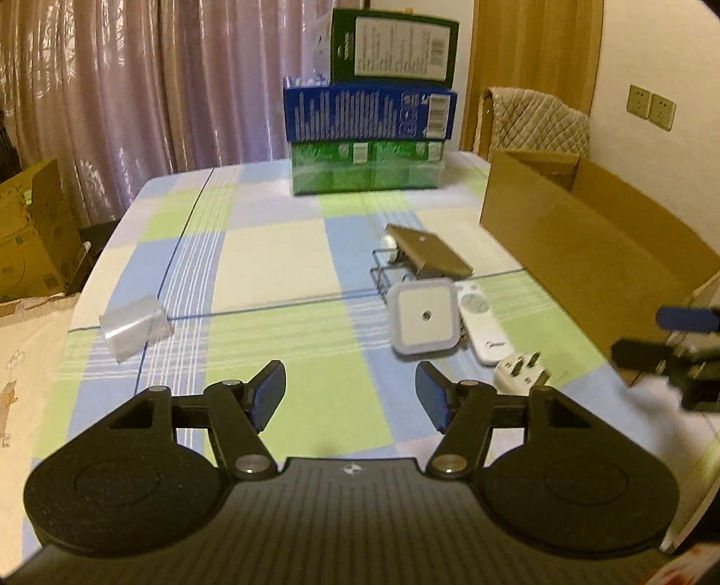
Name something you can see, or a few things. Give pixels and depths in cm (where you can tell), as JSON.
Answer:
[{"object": "white plug adapter", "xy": [520, 371], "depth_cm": 26.5}, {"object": "wire rack", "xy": [379, 271]}, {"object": "open cardboard box", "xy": [585, 234], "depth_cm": 29.7}, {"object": "clear plastic packet", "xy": [133, 326]}, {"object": "white remote", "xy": [484, 324], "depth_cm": 31.8}, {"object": "square white night light", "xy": [425, 315], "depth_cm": 29.8}]

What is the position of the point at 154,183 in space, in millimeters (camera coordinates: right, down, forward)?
(-428, -220, 612)

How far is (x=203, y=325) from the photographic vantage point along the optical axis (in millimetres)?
329

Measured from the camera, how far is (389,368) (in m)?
0.295

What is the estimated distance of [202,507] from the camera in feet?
0.146

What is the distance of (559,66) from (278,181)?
83.9cm

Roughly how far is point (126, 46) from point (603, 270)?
5.563ft

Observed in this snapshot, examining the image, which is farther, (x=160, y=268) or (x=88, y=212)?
(x=88, y=212)

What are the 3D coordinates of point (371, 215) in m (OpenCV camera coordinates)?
(0.030, -0.107, 0.509)

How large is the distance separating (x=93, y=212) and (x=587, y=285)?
75.74 inches

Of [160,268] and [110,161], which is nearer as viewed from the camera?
[160,268]

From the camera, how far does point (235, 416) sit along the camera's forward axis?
0.078 metres

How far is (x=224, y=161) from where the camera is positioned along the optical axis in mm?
1386

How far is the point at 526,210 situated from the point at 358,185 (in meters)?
0.283

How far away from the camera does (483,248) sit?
452 mm

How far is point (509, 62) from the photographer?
64.0 centimetres

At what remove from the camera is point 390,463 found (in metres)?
0.061

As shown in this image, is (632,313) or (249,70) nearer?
(632,313)
